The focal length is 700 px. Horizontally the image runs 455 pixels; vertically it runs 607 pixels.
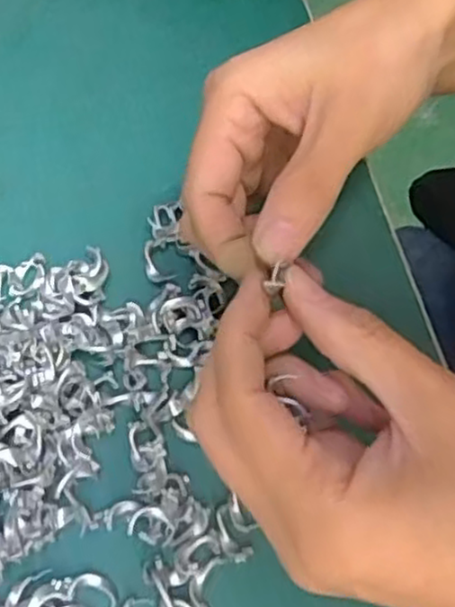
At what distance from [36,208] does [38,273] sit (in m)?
0.034

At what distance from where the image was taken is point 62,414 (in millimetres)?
272

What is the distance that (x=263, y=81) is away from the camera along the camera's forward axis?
21.9cm

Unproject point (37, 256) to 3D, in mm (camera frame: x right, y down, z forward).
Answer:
(-83, -20, 299)

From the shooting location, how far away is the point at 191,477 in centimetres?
28.1

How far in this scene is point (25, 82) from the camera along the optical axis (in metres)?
0.334

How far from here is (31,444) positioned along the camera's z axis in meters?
0.273

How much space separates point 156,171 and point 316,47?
0.394ft

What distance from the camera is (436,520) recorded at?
0.177m

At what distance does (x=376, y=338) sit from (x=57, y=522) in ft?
0.468

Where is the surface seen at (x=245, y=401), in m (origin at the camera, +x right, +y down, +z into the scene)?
(0.004, 0.024, 0.194)

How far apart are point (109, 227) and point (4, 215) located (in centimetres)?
5.0

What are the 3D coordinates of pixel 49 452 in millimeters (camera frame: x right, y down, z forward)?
(-68, 55, 274)

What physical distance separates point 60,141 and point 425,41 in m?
0.175

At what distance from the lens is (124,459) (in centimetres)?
28.0

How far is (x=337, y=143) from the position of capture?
0.216m

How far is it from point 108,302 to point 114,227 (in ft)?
0.118

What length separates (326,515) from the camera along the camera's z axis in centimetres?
17.7
